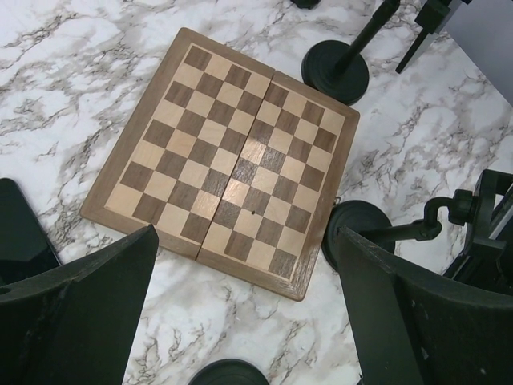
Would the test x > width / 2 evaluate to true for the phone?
no

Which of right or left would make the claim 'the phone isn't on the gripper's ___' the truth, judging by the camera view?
right

